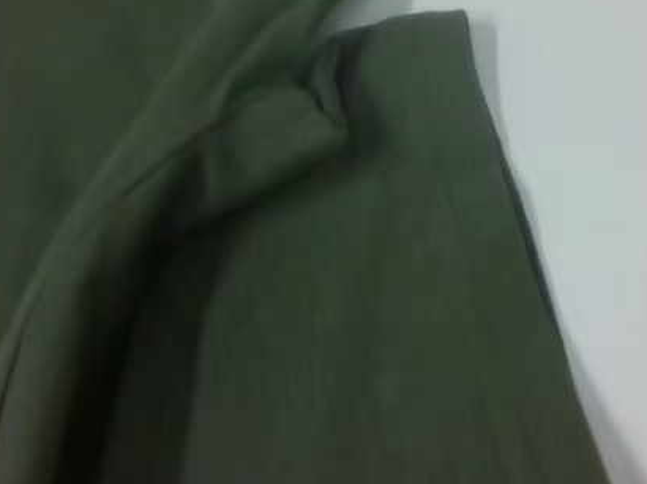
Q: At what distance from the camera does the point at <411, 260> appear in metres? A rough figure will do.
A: 0.23
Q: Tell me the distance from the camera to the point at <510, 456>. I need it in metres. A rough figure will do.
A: 0.21
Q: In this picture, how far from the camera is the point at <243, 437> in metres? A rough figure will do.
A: 0.22
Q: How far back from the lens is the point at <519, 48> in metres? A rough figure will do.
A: 0.25
